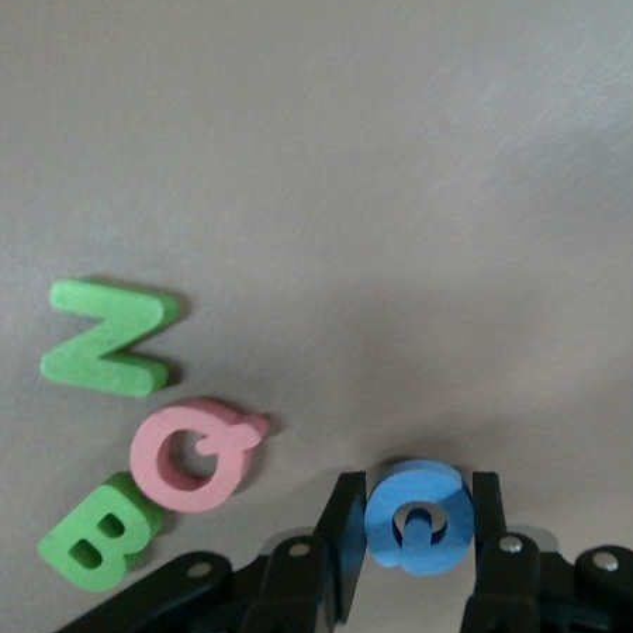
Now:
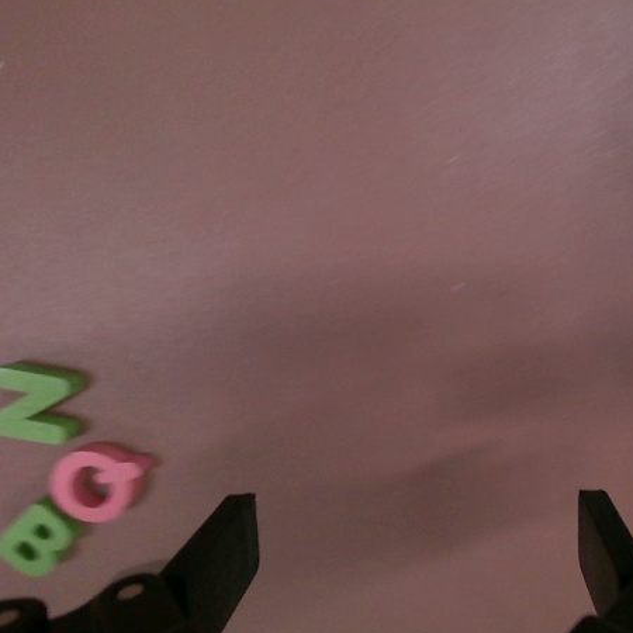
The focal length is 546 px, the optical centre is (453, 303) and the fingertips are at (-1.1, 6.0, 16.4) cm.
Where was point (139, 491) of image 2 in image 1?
[251, 467]
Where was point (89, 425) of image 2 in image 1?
[182, 372]
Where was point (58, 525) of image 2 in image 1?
[134, 516]
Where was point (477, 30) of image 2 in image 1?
out of view
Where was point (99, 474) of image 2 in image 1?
[199, 442]
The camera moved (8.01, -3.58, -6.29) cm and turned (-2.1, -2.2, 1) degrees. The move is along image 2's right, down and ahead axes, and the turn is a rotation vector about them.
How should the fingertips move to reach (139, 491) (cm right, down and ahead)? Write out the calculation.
Same point in image 1: (251, 467)
Lens distortion: small
With the camera's turn undone = (251, 467) rotated by (2.1, 2.2, -1) degrees = (279, 447)
Disparity in x = 279 - 139 = 140 px
Pixels from centre = 279 - 453 = -174 px
Depth = (focal length * move right - pixels from centre * move ahead) / disparity = (546 * 8.01 - (-174) * (-6.29)) / 140 = (4373.46 - 1094.46) / 140 = 3279 / 140 = 23.4 cm
Right of the camera ≈ -13.6 cm
Down from the camera ≈ 8.2 cm
From the fingertips = (right, down, depth) - fingertips = (-13.6, 8.2, 23.4) - (-1.1, 6.0, 16.4) = (-12.5, 2.2, 7.0) cm
Between the fingers? no
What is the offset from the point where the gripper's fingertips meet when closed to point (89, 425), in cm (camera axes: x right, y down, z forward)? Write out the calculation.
Same point in image 1: (182, 372)
Lens distortion: small
With the camera's turn undone = (182, 372) rotated by (2.1, 2.2, -1) degrees = (210, 355)
Disparity in x = 210 - 89 = 121 px
Pixels from centre = 210 - 453 = -243 px
Depth = (focal length * move right - pixels from centre * move ahead) / disparity = (546 * 8.01 - (-243) * (-6.29)) / 121 = (4373.46 - 1528.47) / 121 = 2844.99 / 121 = 23.5 cm
Right of the camera ≈ -15.9 cm
Down from the camera ≈ 5.3 cm
From the fingertips = (right, down, depth) - fingertips = (-15.9, 5.3, 23.5) - (-1.1, 6.0, 16.4) = (-14.8, -0.7, 7.1) cm
Between the fingers? no
